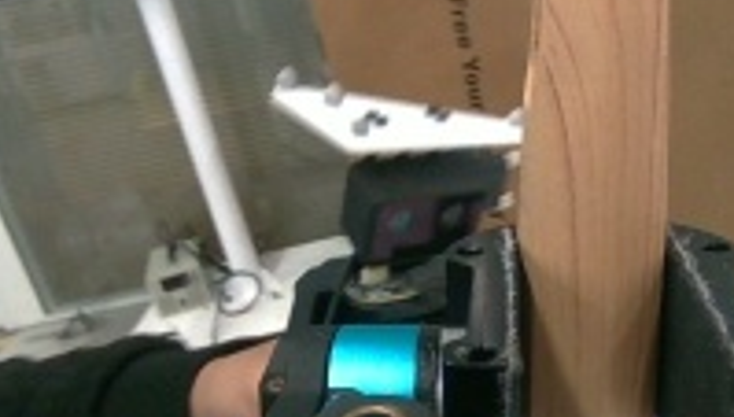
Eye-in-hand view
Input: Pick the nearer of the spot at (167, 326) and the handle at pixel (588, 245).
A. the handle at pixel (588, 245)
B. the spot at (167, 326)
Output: A
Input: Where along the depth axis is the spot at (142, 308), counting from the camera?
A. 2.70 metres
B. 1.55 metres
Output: A
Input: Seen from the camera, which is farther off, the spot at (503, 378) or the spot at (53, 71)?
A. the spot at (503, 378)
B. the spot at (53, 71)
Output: B
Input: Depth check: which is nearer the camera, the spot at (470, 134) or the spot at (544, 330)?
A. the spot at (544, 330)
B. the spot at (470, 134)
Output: A
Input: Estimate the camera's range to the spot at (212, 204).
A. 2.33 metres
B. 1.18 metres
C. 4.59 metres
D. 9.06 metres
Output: A
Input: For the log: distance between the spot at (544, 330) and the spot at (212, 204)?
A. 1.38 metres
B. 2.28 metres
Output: B
